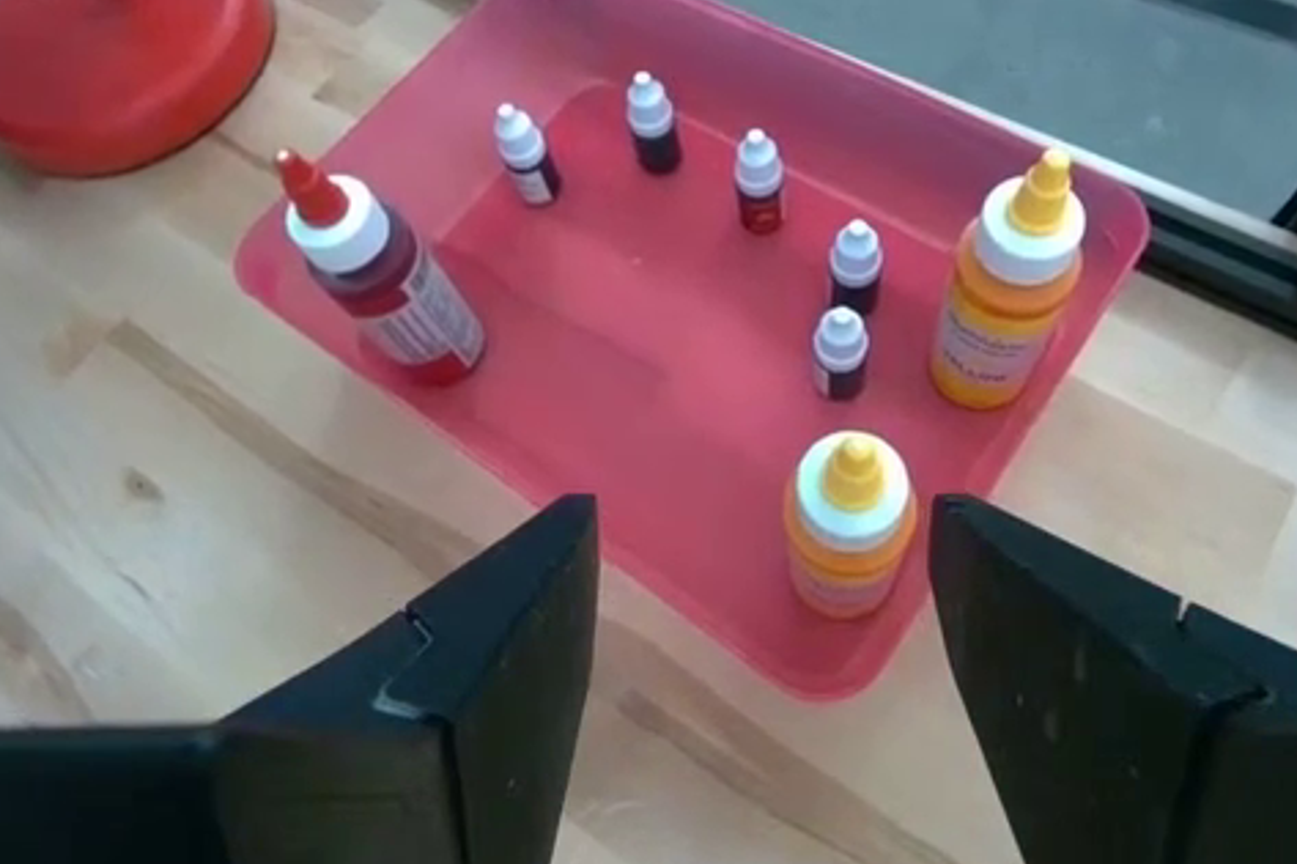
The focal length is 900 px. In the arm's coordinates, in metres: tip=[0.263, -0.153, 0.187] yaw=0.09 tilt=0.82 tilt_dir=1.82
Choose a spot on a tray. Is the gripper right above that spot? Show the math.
Tray: pixel (621, 352)
Going straight down, the gripper lands at: (836, 715)
Gap right in the image ~ -0.074 m
Gap up in the image ~ 0.134 m
Image right, in the arm's axes = (cos(yaw), sin(yaw)) = (cos(0.09), sin(0.09)) = (0.996, 0.090)
Image up, in the arm's axes = (-sin(yaw), cos(yaw)) = (-0.090, 0.996)
Move = gap right * image right + gap up * image up = -0.074 * (0.996, 0.090) + 0.134 * (-0.090, 0.996) = (-0.086, 0.127) m
Target = tip + move = (0.263, -0.153) + (-0.086, 0.127) = (0.177, -0.026) m
Distance to move = sqrt((-0.086)**2 + 0.127**2) = 0.153 m
Lined up (within 0.02 m)? 0.153 >= 0.02, so no
